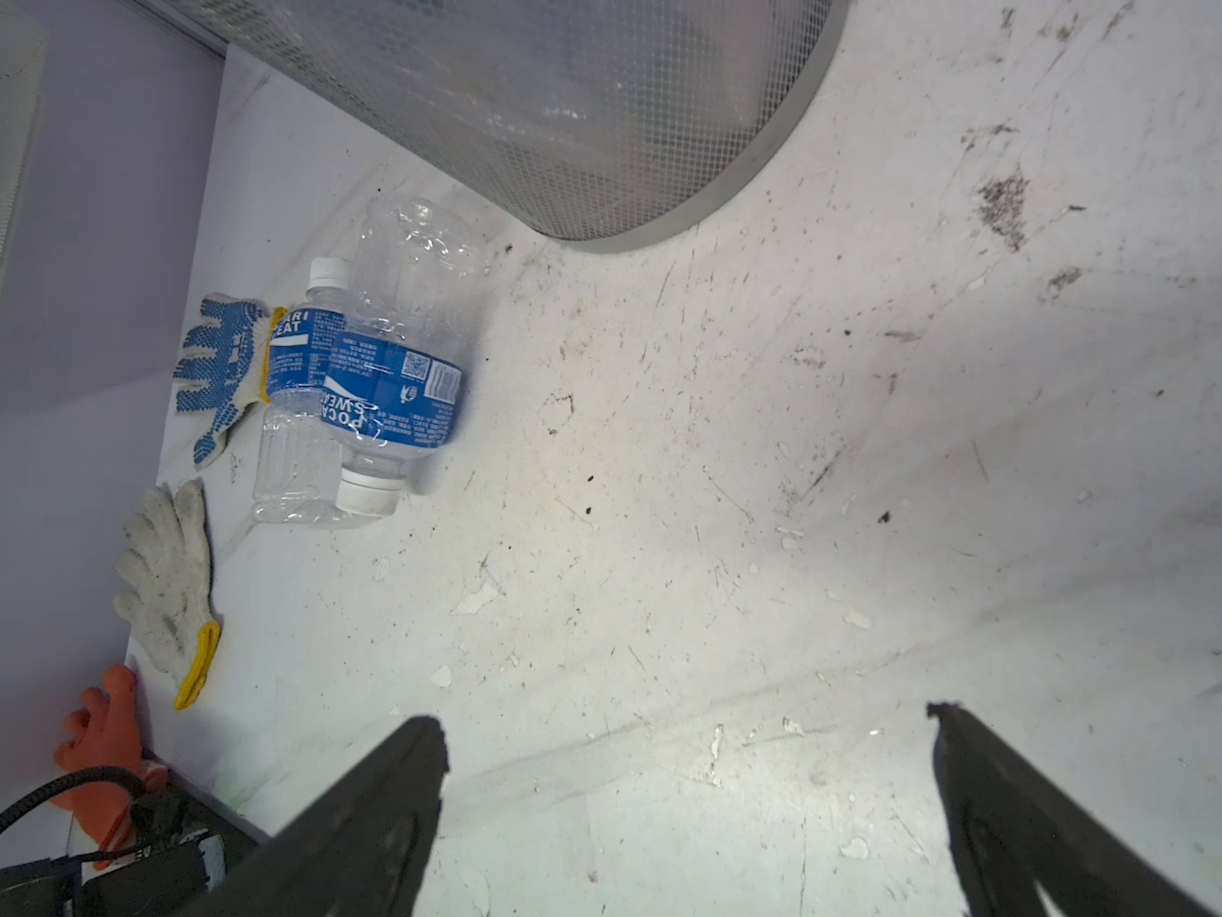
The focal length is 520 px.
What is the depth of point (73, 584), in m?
0.51
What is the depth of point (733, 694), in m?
0.21
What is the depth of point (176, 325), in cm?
57.2
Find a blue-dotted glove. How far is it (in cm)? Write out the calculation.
Position in the image: (219, 374)
Endpoints: (196, 466), (241, 300)
Size in pixels = √((241 − 196)² + (466 − 300)²) = 172 px
True size ≈ 15.2 cm
Depth = focal length × true size / size in pixels = 520 × 15.2 / 172 = 46.0 cm
